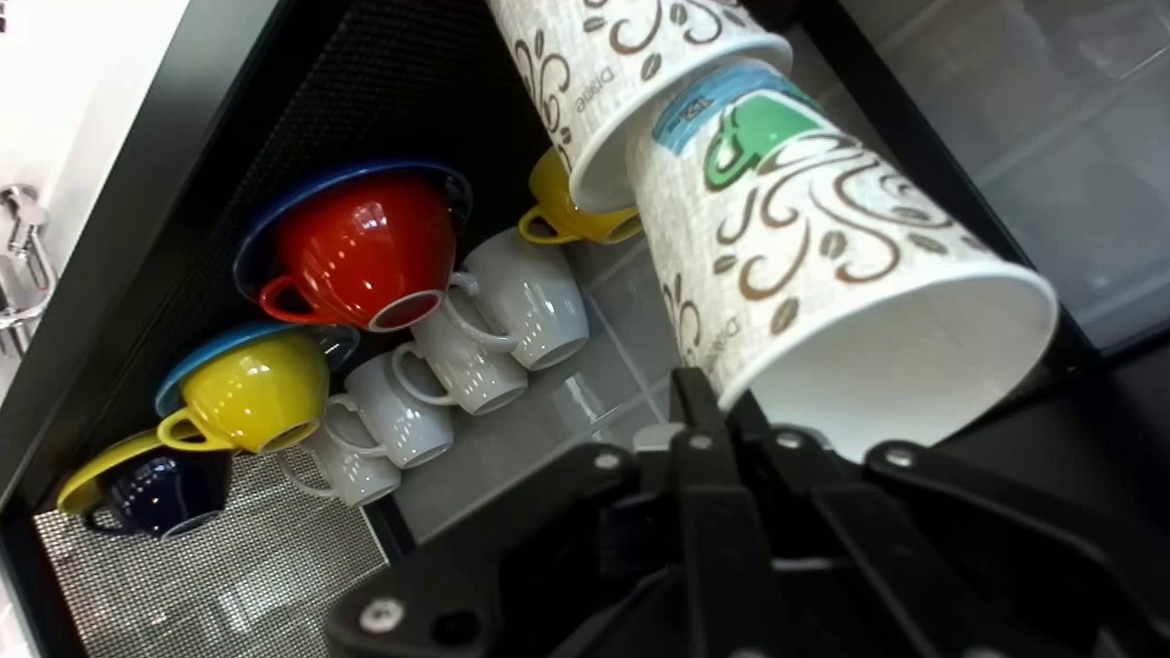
the dark blue cup at x=164, y=490 depth from viewpoint:
0.511 m
the yellow cup at x=258, y=389 distance from viewpoint:
0.434 m
the red cup at x=363, y=238 aperture needed:
0.091 m
